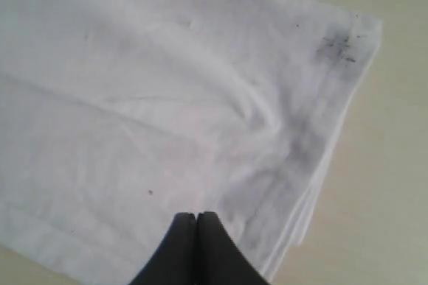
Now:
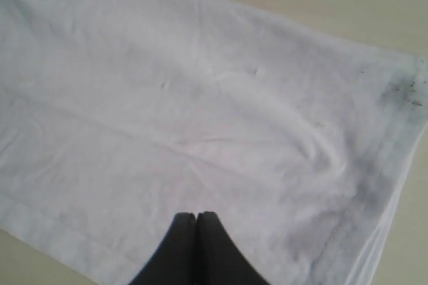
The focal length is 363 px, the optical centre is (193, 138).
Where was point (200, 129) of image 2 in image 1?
[131, 88]
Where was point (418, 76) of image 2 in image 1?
[352, 30]
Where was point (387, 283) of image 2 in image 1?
[318, 238]
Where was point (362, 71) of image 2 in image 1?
[299, 26]
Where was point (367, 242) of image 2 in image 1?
[300, 199]
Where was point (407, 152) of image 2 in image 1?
[340, 108]
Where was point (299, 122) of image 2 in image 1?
[234, 79]
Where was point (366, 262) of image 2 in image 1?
[298, 219]
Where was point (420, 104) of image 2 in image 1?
[354, 61]
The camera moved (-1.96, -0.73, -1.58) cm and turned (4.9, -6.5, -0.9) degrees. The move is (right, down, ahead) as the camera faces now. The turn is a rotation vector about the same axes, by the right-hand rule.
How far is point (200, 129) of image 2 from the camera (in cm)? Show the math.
In image 1: (131, 88)
Lens distortion: small
Corrected for the turn = (131, 88) rotated by (-4.9, 6.5, 0.9) degrees = (174, 119)
Disparity in x = 174 - 200 = -26 px
Pixels from centre = 174 - 193 = -19 px
Depth = (focal length * move right - pixels from centre * move ahead) / disparity = (363 * (-1.96) - (-19) * (-1.58)) / (-26) = (-711.48 - 30.02) / (-26) = -741.5 / (-26) = 28.5 cm
